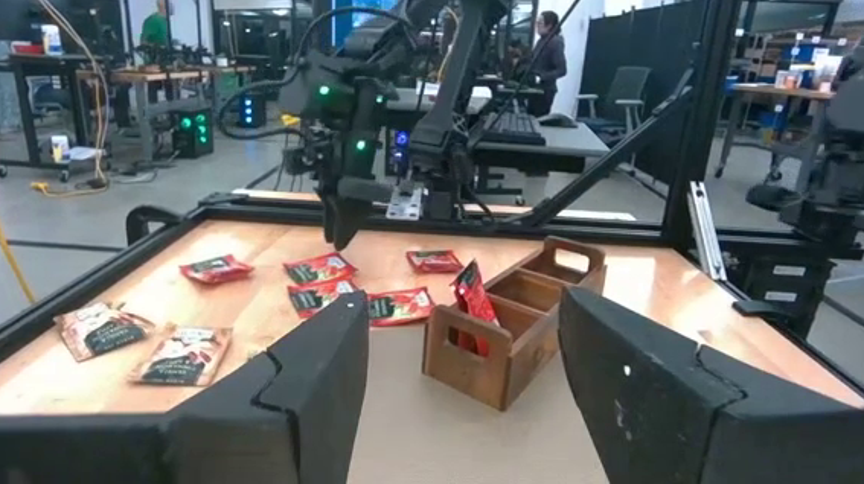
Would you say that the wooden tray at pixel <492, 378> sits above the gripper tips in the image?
no
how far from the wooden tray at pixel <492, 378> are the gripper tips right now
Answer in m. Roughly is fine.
0.30 meters
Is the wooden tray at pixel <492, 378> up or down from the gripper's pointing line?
down
